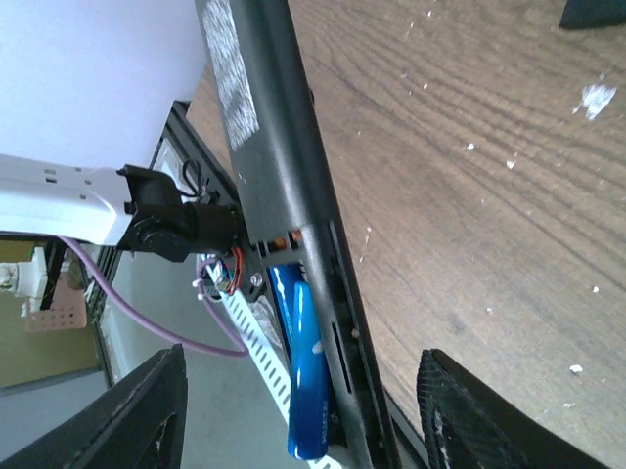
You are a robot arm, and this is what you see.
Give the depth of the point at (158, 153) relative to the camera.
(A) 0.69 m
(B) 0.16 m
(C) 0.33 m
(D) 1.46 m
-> A
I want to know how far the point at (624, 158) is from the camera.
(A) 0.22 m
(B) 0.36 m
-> A
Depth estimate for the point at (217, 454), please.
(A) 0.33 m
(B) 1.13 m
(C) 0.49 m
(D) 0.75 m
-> C
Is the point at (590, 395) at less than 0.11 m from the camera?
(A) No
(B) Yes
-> A
